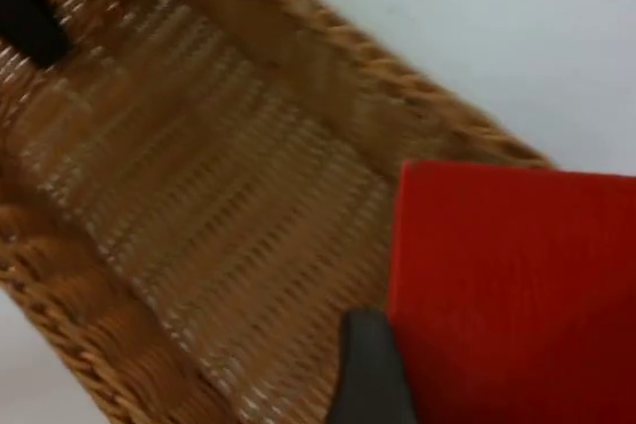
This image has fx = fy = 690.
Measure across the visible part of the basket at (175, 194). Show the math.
Actual size ≈ 19.5 cm
Opposite edges: (34, 325), (318, 1)
Size in pixels = √((318 − 34)² + (325 − 1)²) = 431 px
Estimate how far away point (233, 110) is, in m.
0.42
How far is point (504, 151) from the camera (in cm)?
30.6
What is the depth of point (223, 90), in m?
0.42
